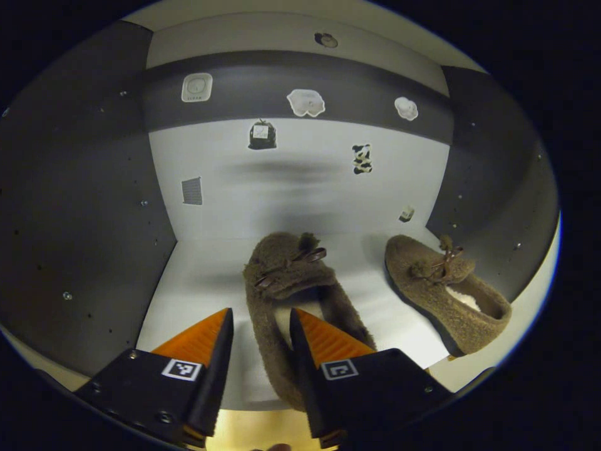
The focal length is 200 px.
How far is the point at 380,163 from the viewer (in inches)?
10.94

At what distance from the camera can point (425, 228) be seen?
0.401 meters

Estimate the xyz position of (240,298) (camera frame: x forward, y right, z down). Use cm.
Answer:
(21.0, -6.7, 9.7)

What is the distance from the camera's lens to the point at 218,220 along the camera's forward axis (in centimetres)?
27.9

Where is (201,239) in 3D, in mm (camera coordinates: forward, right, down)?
(290, -157, 26)

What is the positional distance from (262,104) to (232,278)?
9.68 inches

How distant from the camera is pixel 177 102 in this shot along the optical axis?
0.160 m

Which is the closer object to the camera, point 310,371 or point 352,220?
point 310,371

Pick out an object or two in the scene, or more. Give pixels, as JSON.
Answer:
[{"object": "fuzzy brown slipper", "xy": [287, 294]}]

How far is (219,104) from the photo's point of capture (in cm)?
17.8

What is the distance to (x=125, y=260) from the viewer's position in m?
0.136

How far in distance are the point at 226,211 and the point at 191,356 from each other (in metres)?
0.236

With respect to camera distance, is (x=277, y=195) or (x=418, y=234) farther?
(x=418, y=234)

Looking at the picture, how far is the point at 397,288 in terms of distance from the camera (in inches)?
9.73

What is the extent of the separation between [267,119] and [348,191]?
0.166m

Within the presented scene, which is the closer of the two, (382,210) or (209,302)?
(209,302)

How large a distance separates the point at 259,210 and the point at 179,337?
0.227 meters

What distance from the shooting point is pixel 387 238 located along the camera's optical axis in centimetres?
35.8
